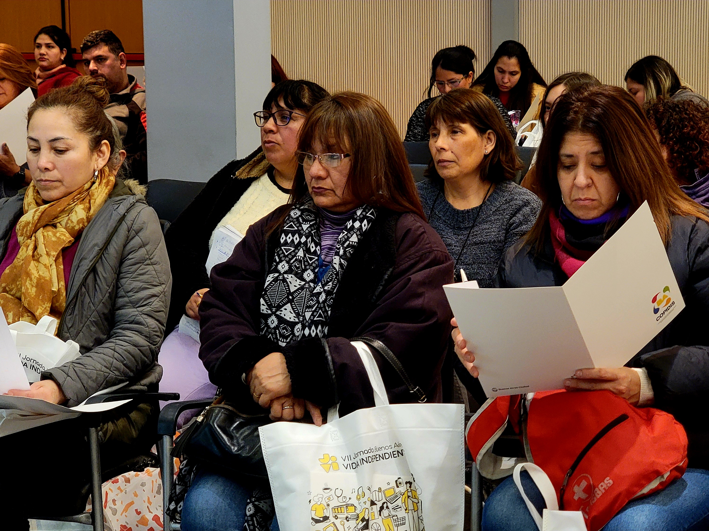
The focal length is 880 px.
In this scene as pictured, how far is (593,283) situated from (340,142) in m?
0.91

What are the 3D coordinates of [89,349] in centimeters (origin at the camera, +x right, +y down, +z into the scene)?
(-73, 23, 242)

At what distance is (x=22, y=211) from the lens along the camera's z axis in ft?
8.76

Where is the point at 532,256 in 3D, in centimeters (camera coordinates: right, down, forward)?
(42, -2, 204)

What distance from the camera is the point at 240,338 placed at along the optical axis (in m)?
2.13

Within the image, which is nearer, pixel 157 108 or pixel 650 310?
pixel 650 310

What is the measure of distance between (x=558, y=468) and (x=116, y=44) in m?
4.38

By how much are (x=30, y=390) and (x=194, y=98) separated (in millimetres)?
1976

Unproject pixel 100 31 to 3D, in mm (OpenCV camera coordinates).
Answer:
(-1538, -1419, 5353)

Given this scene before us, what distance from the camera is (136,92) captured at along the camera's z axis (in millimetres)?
5136

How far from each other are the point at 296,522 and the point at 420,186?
1867mm

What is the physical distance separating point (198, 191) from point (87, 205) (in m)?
0.80

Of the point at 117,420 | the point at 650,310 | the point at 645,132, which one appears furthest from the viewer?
the point at 117,420

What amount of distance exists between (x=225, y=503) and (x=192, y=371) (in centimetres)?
92

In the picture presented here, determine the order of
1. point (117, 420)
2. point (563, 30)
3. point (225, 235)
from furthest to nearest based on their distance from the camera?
point (563, 30) → point (225, 235) → point (117, 420)

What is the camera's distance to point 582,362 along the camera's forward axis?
1.66 metres

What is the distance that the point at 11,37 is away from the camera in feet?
30.0

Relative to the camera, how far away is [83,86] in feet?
8.94

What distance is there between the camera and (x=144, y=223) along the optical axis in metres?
2.50

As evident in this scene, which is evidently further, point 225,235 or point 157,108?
point 157,108

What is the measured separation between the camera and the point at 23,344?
225 centimetres

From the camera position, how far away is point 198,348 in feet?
9.38

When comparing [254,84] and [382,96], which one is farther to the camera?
[382,96]
